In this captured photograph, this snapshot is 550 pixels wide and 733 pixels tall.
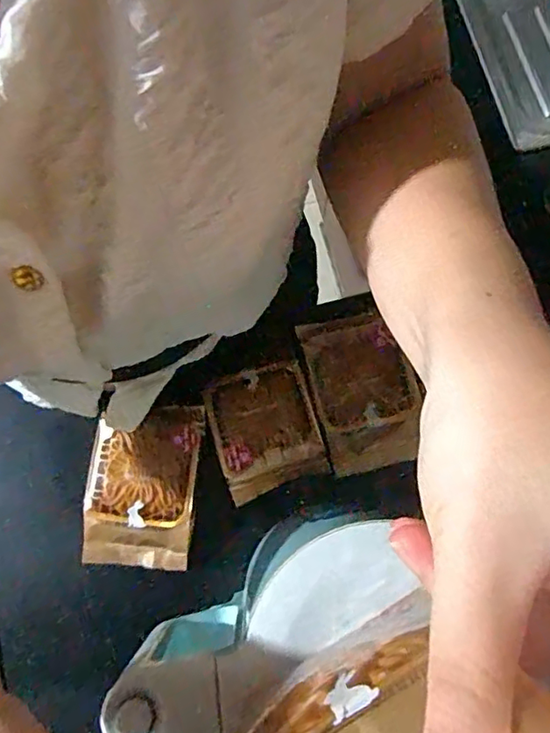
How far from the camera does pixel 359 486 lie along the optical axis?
47.6 cm

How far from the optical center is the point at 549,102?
632mm

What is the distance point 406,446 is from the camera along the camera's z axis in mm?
486

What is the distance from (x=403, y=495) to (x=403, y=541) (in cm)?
32.8

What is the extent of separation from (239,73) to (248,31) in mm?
13

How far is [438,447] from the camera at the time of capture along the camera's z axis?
0.499 ft

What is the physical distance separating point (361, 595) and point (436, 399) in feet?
0.414

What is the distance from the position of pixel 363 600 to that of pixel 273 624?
41mm

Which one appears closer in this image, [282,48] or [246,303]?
[282,48]

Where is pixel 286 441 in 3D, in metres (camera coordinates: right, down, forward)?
(0.010, 0.064, 0.486)

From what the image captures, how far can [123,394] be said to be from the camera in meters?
0.411

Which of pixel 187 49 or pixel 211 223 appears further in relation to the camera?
pixel 211 223

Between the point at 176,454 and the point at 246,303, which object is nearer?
the point at 246,303

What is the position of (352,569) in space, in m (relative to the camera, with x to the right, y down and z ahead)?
(0.034, 0.090, 0.251)

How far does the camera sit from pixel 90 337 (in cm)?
26.7

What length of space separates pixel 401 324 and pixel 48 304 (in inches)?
5.79

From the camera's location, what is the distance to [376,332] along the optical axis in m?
0.507

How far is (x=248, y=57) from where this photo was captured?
20.1 cm

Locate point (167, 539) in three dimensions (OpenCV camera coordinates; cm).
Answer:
(-9.0, 14.5, 47.5)

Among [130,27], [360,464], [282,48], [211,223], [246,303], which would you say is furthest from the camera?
[360,464]

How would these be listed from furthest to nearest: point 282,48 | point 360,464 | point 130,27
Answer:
point 360,464
point 282,48
point 130,27

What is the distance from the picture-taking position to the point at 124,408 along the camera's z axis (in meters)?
0.412

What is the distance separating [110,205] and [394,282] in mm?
116
